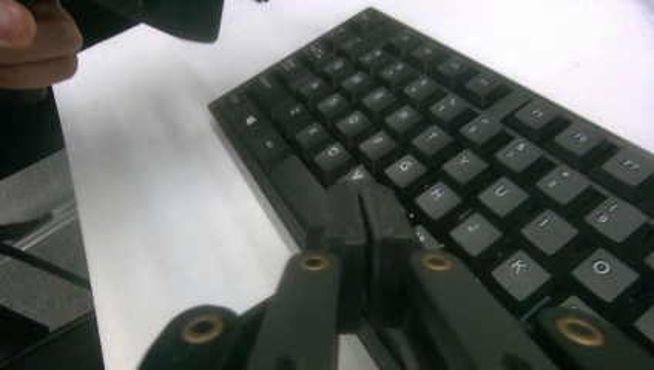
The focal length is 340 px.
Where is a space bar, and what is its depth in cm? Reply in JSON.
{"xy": [296, 185], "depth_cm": 15.3}
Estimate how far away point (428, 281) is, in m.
0.06
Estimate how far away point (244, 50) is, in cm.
26.1
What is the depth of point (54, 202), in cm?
113.8
